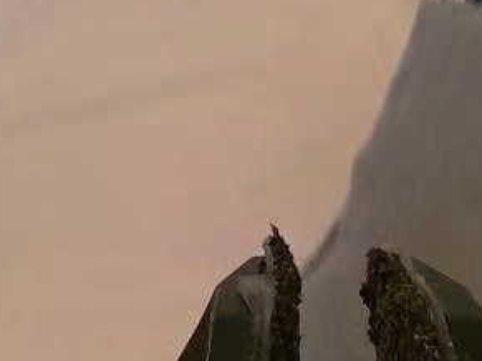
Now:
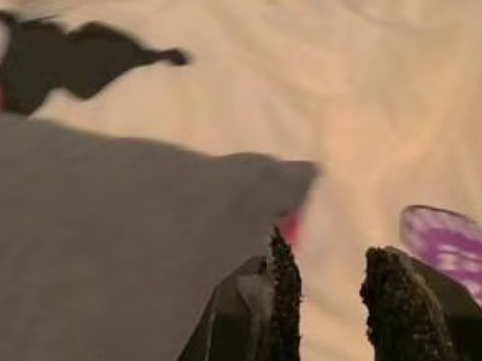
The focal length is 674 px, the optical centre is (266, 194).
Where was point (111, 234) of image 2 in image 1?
out of view
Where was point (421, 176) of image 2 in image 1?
out of view
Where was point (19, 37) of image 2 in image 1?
out of view
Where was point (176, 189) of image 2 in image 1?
out of view
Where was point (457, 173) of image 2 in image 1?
out of view
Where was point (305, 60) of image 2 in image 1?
out of view
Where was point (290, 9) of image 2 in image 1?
out of view
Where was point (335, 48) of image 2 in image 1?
out of view
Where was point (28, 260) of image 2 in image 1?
out of view
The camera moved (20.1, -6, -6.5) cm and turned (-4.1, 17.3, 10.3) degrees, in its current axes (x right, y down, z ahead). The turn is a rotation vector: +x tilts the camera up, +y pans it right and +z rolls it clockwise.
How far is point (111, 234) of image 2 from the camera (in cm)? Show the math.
Match in image 1: out of view, so can't triangulate
Depth by eye: about 29.8 cm
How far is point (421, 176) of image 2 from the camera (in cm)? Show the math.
Match in image 1: out of view, so can't triangulate
Depth by eye: about 42.8 cm
